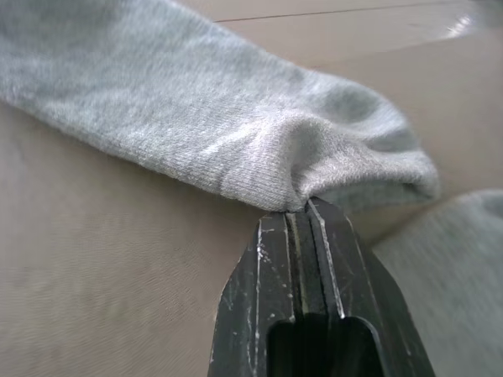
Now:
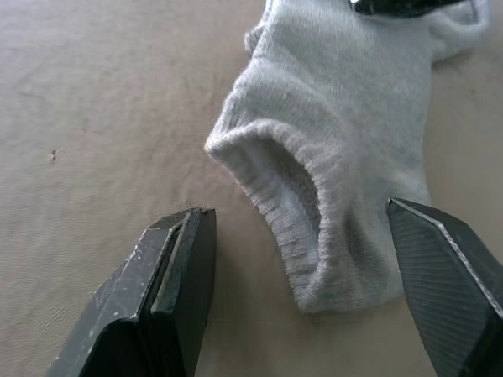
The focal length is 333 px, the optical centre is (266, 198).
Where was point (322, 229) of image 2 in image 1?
moved
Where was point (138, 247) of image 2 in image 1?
on the gripper
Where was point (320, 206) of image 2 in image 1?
moved
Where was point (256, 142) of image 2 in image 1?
moved
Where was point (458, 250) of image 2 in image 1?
on the gripper
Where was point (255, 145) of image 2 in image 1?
moved
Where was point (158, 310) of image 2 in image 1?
on the gripper
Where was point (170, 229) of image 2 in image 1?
on the gripper
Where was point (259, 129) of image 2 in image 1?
moved
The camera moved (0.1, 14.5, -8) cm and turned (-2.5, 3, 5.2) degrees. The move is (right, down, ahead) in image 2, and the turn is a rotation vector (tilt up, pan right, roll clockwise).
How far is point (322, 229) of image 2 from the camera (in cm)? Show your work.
In image 1: it moved, so can't triangulate
Depth by eye: about 9.9 cm
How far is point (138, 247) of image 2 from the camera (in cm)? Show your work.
In image 1: it moves with the camera, so can't triangulate
Depth by eye: about 7.9 cm
